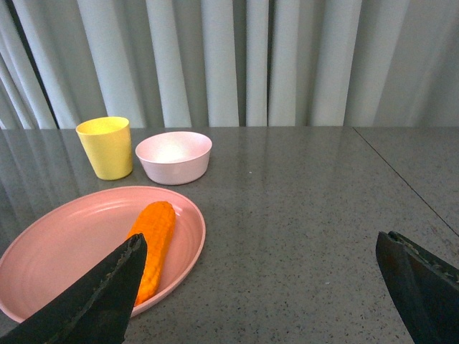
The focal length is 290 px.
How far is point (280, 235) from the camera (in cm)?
33.7
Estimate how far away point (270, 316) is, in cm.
24.7
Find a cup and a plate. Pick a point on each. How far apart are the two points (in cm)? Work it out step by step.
Cup: at (105, 147), depth ≈ 41.5 cm
Plate: at (65, 244), depth ≈ 32.2 cm
Gap across the image ≈ 11.9 cm
Depth gap = 41.5 − 32.2 = 9.3 cm
Total distance = √(gap across the image² + depth gap²) = √(11.9² + 9.3²) = 15.1 cm
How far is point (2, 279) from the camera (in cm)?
26.0
